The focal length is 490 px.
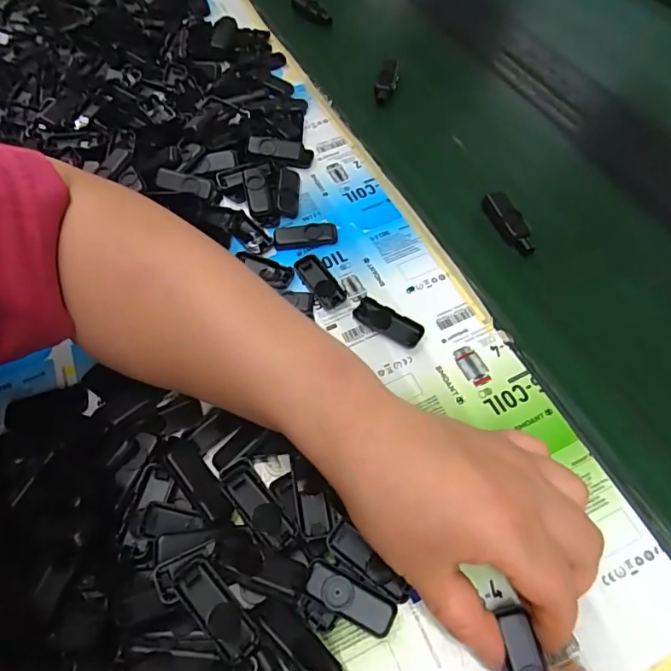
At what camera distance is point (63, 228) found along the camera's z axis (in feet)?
0.730

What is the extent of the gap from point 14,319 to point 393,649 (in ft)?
0.755

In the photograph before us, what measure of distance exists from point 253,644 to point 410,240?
0.262m

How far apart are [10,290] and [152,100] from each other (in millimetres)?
266

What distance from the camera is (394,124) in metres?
0.453

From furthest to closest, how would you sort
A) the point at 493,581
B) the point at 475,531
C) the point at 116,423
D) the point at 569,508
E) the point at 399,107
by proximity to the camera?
the point at 399,107 → the point at 116,423 → the point at 493,581 → the point at 569,508 → the point at 475,531

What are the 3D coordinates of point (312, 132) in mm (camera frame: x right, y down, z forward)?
(-19, -173, 414)

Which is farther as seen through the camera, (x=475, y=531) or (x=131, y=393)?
(x=131, y=393)

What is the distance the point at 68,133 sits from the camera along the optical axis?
15.15 inches

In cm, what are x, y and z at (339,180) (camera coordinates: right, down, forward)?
(0.3, -12.4, 38.9)

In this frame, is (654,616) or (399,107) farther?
(399,107)

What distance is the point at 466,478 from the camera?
19.8 centimetres

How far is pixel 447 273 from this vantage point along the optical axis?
33.3 centimetres

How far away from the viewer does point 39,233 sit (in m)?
0.216

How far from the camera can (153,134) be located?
0.387 metres

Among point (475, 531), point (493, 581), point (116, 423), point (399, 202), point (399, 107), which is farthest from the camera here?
point (399, 107)

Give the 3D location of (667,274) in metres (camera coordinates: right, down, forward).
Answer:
(0.229, -0.042, 0.335)

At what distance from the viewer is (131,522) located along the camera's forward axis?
249mm

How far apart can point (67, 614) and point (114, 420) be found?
9.7cm

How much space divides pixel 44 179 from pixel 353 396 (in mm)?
173

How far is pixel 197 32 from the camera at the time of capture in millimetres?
470

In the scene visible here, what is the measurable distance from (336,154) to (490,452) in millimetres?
282

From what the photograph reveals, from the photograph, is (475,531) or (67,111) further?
(67,111)
